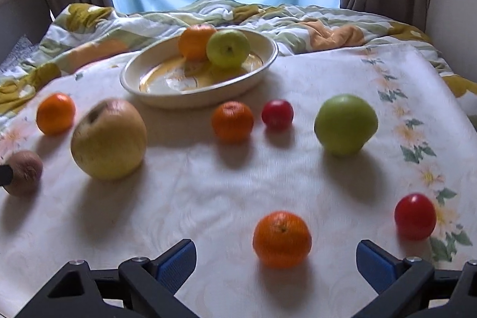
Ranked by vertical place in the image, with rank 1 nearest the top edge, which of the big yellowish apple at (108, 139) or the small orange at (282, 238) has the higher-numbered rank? the small orange
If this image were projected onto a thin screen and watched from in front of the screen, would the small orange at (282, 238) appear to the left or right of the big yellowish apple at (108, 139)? right
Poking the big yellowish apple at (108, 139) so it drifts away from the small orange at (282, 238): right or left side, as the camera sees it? right
